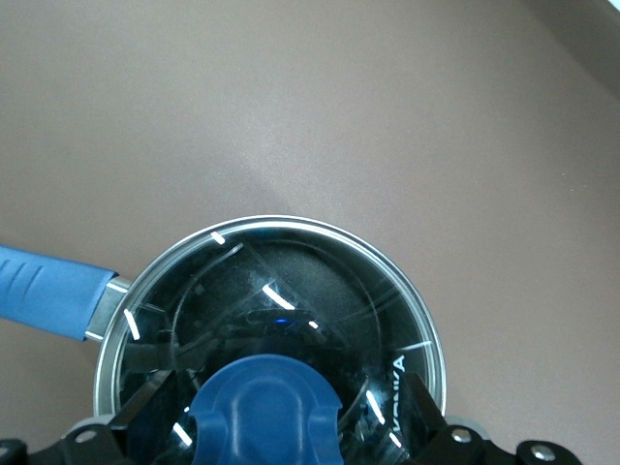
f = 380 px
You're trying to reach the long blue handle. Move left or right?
Left.
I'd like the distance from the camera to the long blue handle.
18.3 centimetres.
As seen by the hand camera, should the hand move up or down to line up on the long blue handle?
Up.
